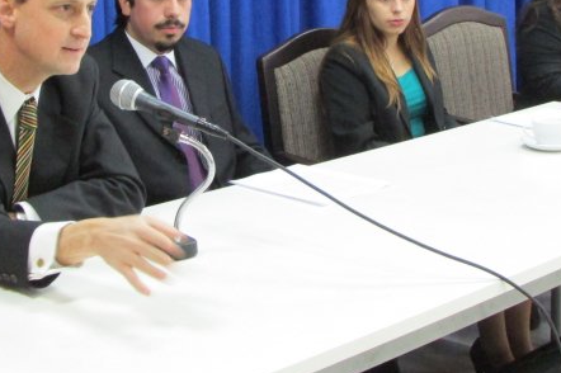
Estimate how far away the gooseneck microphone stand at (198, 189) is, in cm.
133.8
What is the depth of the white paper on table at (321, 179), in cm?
171.5
